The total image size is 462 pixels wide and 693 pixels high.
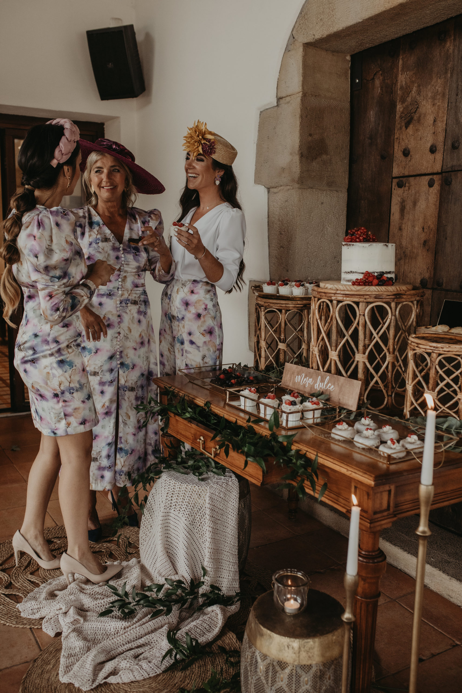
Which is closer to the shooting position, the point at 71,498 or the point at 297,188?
the point at 71,498

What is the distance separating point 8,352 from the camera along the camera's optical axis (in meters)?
4.50

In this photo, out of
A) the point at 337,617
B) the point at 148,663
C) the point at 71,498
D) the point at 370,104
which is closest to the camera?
the point at 337,617

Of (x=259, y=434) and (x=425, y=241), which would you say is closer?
(x=259, y=434)

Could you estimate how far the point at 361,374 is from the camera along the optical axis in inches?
76.2

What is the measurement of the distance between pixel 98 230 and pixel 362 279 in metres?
1.14

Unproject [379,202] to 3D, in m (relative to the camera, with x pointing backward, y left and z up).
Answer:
(-2.60, -0.68, 0.66)

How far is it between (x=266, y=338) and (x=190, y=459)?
655mm

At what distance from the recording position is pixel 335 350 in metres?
1.99

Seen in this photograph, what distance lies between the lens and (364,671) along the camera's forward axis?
1.40 m

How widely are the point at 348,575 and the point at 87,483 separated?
135 cm

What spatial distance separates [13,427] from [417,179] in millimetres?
3102

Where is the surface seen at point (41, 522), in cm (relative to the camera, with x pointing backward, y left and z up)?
(-222, 74, -69)

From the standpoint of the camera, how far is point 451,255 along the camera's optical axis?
227cm

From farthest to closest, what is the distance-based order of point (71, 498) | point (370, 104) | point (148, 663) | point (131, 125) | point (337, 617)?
point (131, 125), point (370, 104), point (71, 498), point (148, 663), point (337, 617)

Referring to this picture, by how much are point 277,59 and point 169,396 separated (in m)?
1.73

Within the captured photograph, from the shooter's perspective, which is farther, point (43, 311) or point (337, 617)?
point (43, 311)

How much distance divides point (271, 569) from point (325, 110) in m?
2.03

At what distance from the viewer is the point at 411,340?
1687 millimetres

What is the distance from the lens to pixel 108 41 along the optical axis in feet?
12.8

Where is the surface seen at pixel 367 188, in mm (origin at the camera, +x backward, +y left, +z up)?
(-2662, -643, 744)

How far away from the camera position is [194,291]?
8.17 feet

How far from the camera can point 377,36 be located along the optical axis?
2412 mm
